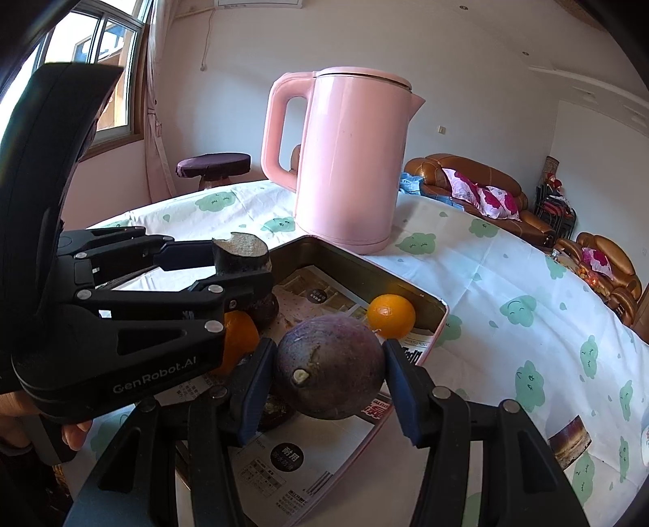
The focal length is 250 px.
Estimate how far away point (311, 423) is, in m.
0.135
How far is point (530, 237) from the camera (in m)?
2.064
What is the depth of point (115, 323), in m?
0.059
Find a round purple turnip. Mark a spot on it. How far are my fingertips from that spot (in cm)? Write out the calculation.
Where the fingertips would meet: at (329, 347), depth ≈ 12.9 cm
Round purple turnip: at (329, 363), depth ≈ 9.0 cm
Forward = object depth − fingertip depth = 9.0 − 12.9 = -3.9 cm
Right of the fingertips ≈ 0.0 cm
Down from the fingertips ≈ -0.5 cm
Straight-line distance = √(forward² + right² + down²) = √((-3.9)² + 0.0² + (-0.5)²) = 3.9 cm
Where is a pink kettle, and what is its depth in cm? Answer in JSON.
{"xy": [359, 110], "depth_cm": 22.3}
